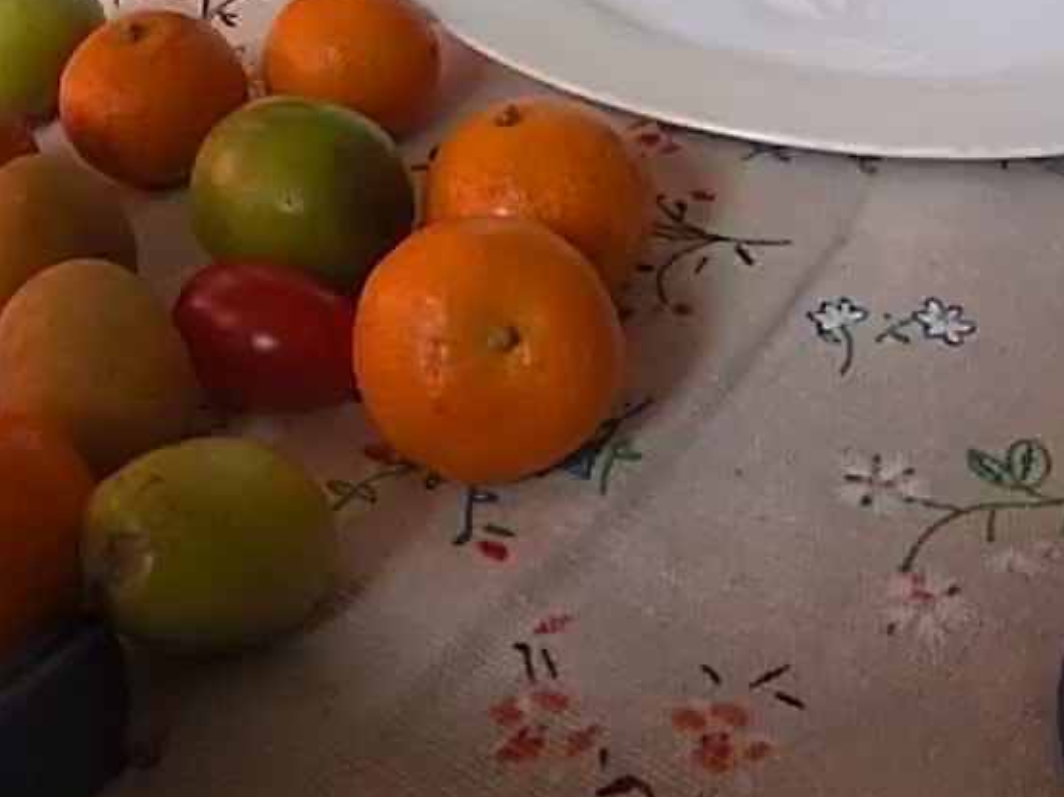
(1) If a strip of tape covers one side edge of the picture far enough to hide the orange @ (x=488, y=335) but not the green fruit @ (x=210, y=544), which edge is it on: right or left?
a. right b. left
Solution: a.
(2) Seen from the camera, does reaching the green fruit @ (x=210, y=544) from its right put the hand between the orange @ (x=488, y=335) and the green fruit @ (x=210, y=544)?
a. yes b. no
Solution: a.
